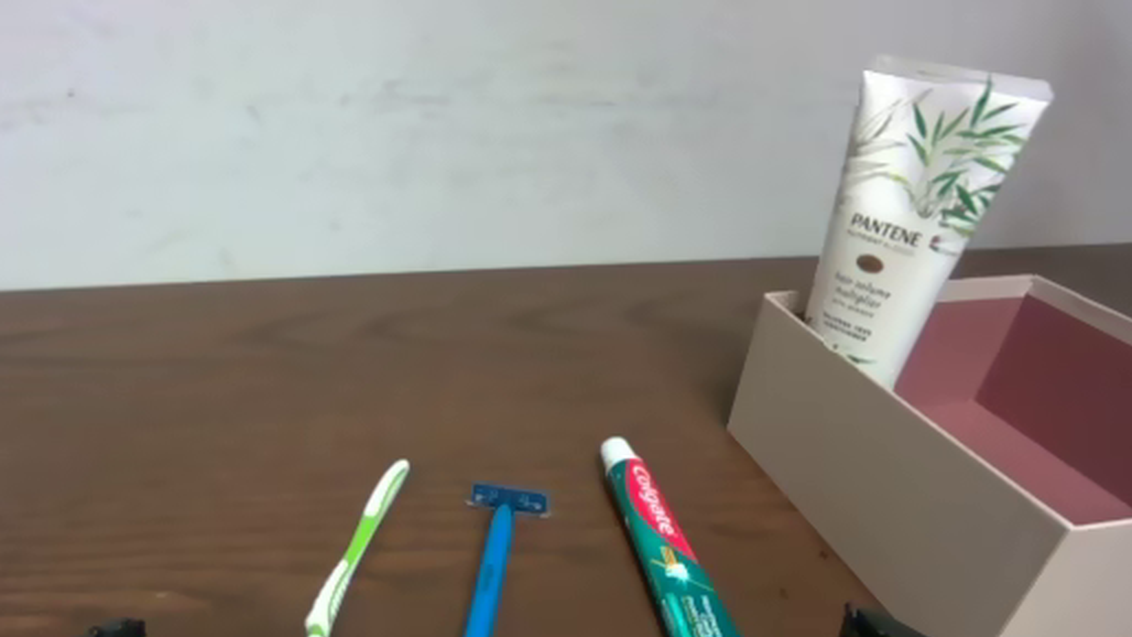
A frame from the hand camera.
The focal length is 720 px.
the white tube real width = 61 mm
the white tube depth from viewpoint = 293 mm
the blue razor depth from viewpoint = 365 mm
